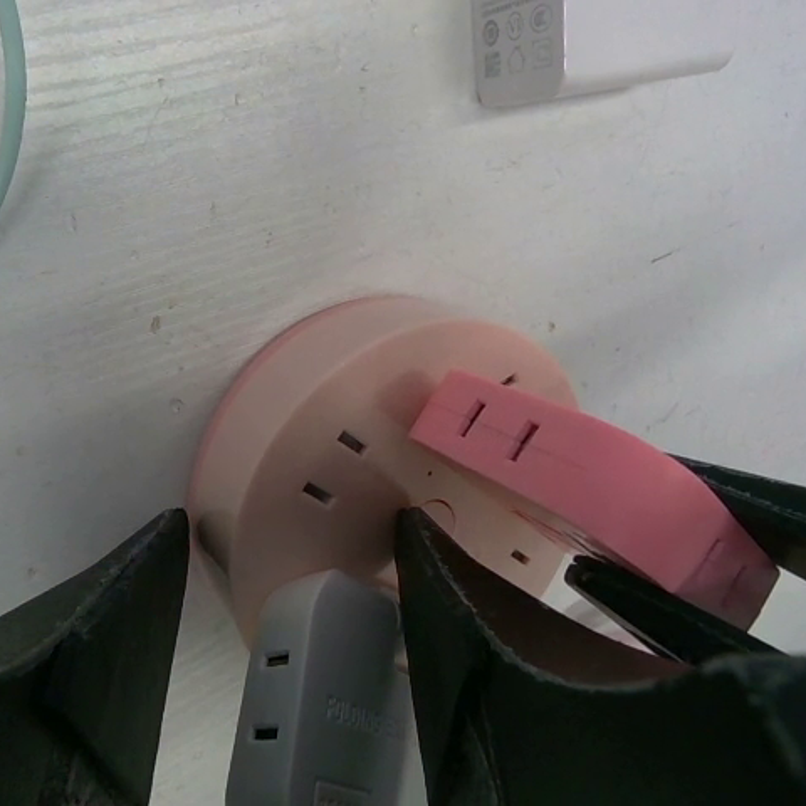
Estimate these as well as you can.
### Between the light grey adapter at (326, 696) and the socket at (308, 469), which sits closer to the tool tip?
A) the light grey adapter
B) the socket
B)

